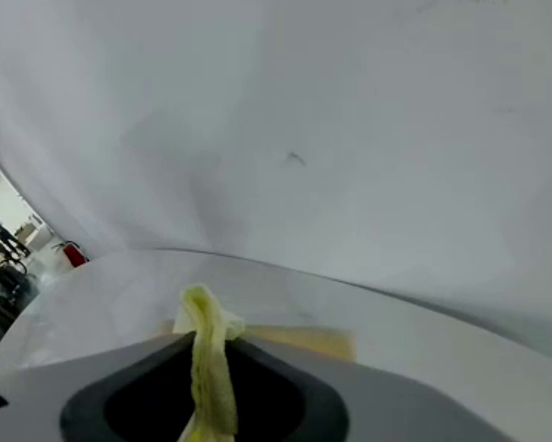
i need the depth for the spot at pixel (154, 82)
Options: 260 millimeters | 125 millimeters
125 millimeters

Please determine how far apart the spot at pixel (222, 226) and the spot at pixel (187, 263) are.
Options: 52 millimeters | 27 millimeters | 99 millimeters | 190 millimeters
99 millimeters

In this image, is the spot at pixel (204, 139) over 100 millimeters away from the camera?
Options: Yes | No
Yes

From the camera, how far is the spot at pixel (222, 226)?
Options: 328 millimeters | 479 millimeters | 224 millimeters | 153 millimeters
224 millimeters

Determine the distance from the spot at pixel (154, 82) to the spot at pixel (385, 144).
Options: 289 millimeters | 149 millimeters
149 millimeters

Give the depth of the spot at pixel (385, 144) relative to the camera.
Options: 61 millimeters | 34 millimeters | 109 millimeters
109 millimeters

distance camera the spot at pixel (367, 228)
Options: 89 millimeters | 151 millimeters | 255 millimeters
151 millimeters

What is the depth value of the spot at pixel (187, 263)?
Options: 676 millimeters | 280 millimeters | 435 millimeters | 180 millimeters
280 millimeters

